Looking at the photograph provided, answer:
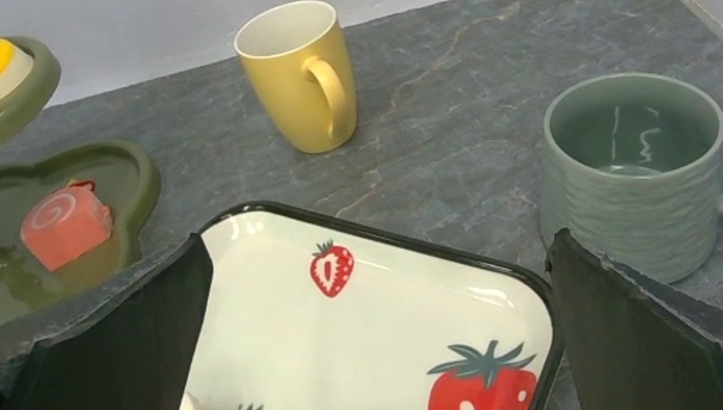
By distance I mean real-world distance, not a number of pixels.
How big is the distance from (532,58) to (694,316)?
0.465 metres

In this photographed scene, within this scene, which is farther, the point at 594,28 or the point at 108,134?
the point at 108,134

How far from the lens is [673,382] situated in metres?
0.086

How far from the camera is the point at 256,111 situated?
1.870 feet

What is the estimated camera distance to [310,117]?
46.2 cm

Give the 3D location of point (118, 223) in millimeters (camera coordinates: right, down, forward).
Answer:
(-188, 14, 478)

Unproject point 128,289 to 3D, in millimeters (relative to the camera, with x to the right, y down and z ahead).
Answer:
(-40, 15, 107)

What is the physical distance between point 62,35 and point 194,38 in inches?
5.51

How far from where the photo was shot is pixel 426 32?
59.2cm

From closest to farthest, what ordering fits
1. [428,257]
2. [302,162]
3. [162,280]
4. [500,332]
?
1. [162,280]
2. [500,332]
3. [428,257]
4. [302,162]

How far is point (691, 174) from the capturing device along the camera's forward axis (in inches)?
11.26

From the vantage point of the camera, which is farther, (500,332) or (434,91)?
(434,91)

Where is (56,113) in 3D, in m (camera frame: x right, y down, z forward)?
(-0.332, -0.101, 0.670)

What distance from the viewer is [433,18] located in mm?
610

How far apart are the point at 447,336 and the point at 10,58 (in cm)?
33.0

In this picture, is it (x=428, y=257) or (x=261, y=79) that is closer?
(x=428, y=257)

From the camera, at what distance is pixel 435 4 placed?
0.627 m

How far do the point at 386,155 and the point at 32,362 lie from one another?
1.337 feet

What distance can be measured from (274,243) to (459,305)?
0.144 meters

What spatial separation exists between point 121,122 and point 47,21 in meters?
0.148

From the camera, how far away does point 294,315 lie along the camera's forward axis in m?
0.387

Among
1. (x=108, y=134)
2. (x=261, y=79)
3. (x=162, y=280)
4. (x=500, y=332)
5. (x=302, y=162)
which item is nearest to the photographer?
(x=162, y=280)

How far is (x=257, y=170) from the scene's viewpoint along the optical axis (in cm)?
50.6
